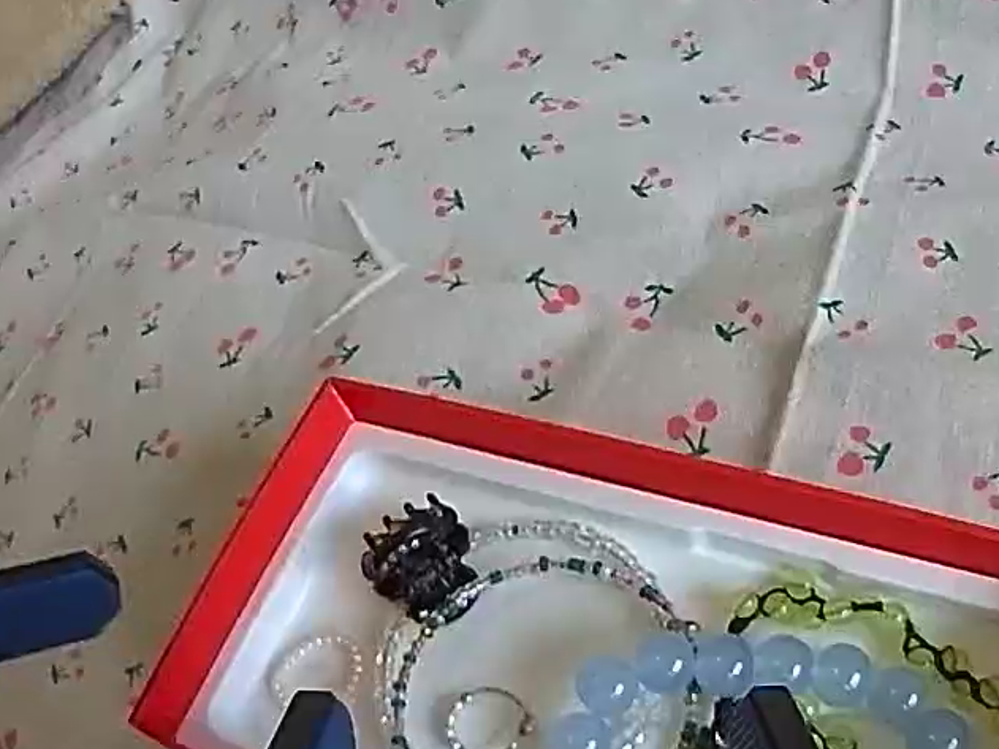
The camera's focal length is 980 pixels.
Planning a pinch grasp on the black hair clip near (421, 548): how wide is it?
I'd estimate 23 millimeters.
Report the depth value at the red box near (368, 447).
About 223 millimeters.
